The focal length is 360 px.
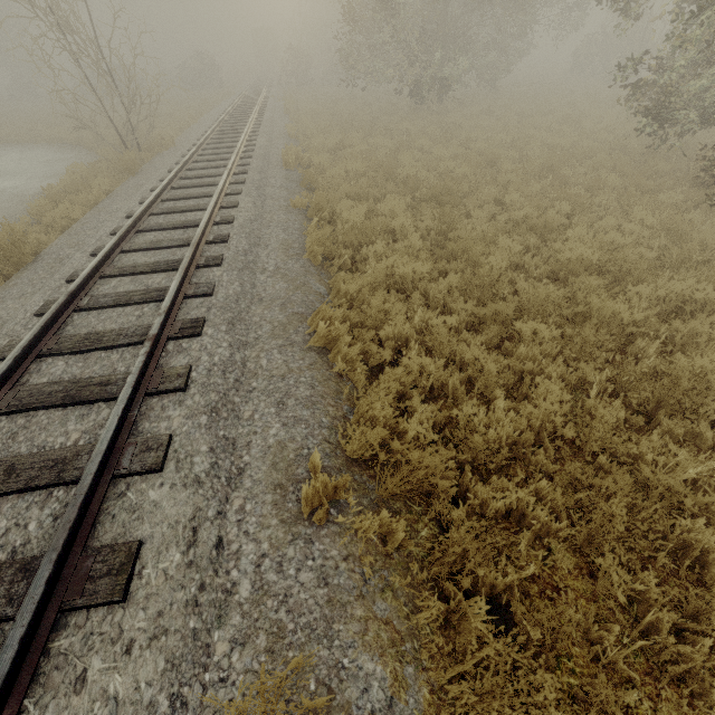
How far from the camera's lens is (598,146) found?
11.4 m

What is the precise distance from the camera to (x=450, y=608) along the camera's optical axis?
9.22 ft

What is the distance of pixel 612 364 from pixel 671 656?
3.38 metres

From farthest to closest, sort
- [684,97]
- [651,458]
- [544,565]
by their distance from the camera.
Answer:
[684,97], [651,458], [544,565]

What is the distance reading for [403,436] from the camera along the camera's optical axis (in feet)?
12.8

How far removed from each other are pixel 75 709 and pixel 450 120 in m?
20.7

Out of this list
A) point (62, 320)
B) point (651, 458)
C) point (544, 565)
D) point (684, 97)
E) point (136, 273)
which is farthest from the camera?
point (684, 97)

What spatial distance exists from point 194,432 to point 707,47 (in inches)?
468

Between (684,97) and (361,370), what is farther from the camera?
(684,97)

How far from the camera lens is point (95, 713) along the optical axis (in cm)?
202

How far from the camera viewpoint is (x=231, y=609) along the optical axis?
2.49 m

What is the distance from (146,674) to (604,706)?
9.52 feet

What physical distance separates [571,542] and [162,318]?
16.7ft

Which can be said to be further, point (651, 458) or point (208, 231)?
point (208, 231)

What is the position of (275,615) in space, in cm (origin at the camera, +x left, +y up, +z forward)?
(56, -177, 246)

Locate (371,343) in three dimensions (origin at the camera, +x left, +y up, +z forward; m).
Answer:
(-0.19, 0.19, 4.95)

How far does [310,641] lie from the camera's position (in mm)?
2340

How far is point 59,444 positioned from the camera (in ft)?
11.3

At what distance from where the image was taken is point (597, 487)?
11.1ft

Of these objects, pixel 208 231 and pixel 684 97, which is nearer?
pixel 208 231

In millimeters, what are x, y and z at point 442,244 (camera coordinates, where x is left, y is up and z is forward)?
(-1879, 2493, 7859)

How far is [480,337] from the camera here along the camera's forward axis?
518 cm
